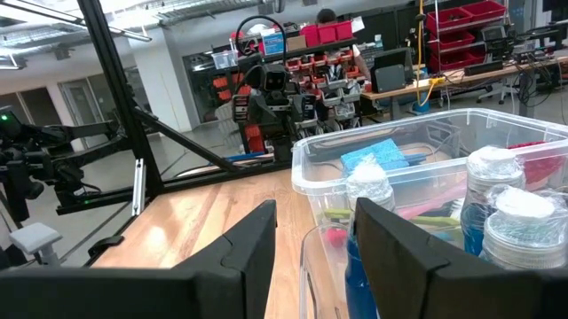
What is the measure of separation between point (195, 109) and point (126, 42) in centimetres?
159.6

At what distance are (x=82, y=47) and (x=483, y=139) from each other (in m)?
5.880

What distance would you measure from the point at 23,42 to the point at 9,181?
558.9 centimetres

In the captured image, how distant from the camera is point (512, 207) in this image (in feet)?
0.446

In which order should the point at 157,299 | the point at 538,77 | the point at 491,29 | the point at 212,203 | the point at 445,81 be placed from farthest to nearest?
the point at 491,29 > the point at 538,77 > the point at 445,81 > the point at 212,203 > the point at 157,299

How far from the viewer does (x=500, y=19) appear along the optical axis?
11.260ft

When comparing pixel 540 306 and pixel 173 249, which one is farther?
pixel 173 249

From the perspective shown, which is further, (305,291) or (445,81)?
(445,81)

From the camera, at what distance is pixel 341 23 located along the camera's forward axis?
2.195 m

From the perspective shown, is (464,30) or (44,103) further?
(44,103)

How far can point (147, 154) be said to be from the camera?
2.441ft

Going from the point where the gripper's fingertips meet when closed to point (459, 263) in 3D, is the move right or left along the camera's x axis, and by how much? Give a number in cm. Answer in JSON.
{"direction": "right", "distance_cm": 2.5}

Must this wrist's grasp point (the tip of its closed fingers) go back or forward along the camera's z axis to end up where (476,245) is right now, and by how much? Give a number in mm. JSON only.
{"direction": "forward", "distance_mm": 98}

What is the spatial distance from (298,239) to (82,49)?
5.744m

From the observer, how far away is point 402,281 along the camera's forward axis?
0.070 metres

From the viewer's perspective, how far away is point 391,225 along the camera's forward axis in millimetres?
80

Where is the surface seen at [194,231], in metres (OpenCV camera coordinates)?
(-0.170, 0.134, 0.540)

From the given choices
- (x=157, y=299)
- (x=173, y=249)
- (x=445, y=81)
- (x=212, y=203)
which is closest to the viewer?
(x=157, y=299)

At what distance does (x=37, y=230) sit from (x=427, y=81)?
8.325 feet

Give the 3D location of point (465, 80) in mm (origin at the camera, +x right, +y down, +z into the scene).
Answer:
(1378, -615, 2172)

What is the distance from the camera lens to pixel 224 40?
199.88 inches

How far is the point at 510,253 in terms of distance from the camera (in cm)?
13.8

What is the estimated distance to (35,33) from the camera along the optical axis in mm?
4519

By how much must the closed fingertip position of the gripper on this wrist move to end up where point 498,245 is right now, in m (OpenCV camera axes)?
(0.096, 0.024, 0.033)

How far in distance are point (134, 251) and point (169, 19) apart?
5407 millimetres

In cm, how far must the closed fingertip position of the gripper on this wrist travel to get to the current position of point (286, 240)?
36.2

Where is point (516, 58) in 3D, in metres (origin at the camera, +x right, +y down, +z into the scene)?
(1.856, -0.818, 2.280)
